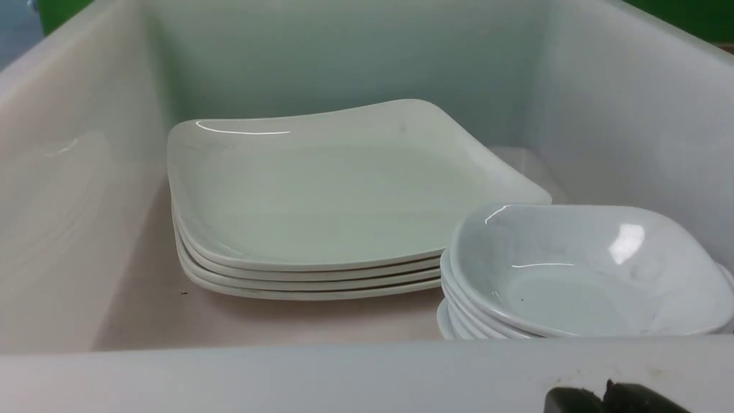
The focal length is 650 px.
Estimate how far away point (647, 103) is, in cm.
41.4
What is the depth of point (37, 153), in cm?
33.3
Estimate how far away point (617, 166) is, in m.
0.448
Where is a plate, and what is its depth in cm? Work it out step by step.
Pixel: (337, 189)
Edge pixels: (175, 204), (516, 171)
Size in pixels = √((516 − 175)² + (204 − 171)²) = 343 px
Physical size ≈ 23.3 cm
Depth = focal length × physical size ÷ size in pixels = 650 × 23.3 ÷ 343 = 44.2 cm
